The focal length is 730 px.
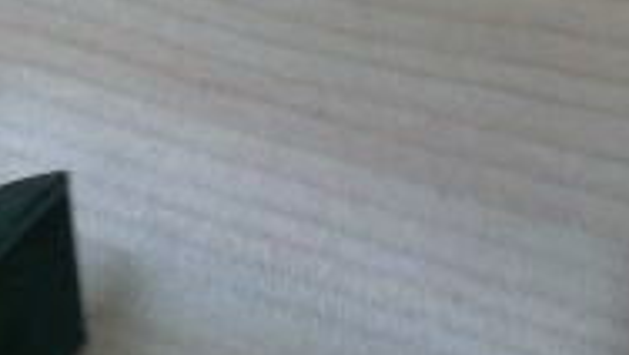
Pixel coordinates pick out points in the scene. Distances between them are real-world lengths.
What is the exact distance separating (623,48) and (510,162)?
1.12 inches

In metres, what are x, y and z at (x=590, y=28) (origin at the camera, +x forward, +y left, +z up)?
(0.118, -0.045, 0.025)

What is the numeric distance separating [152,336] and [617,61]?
0.083 m

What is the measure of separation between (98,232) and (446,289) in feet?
0.168

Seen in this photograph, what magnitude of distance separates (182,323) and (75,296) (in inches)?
0.65

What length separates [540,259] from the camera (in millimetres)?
104

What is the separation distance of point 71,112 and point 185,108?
0.018m

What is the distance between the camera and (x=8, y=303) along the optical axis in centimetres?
7.3

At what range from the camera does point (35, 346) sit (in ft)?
0.256

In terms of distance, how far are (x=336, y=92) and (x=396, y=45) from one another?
1.3 cm

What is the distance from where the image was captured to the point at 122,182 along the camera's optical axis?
0.362 feet

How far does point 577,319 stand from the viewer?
101 mm

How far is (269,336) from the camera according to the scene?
0.333 feet

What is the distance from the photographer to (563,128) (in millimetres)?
111

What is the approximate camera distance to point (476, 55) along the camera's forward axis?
0.382 ft

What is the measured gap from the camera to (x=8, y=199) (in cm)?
8.1

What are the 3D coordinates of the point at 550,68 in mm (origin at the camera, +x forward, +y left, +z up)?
(115, -38, 17)

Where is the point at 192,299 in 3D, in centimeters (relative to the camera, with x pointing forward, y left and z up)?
(10.4, 1.7, -1.7)
